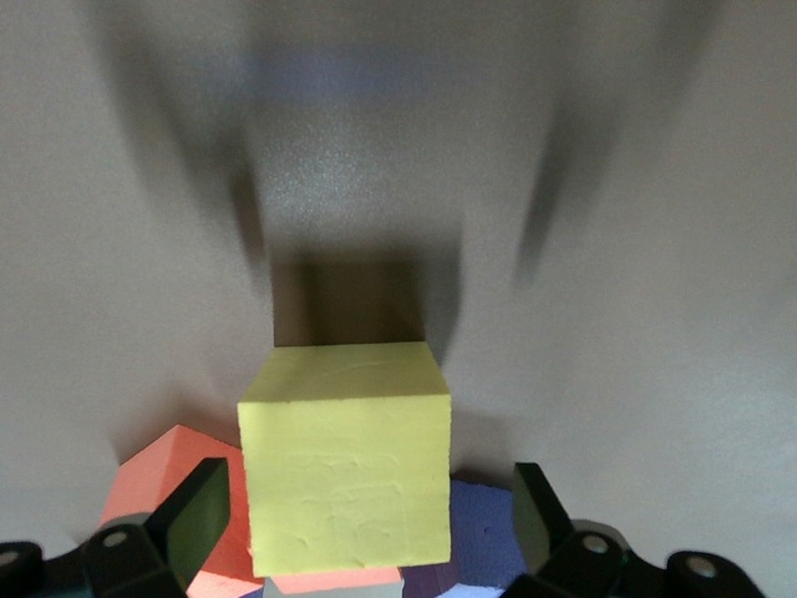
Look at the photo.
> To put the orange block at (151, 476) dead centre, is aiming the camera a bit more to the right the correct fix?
No
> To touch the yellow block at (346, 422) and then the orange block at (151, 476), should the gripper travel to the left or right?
Left
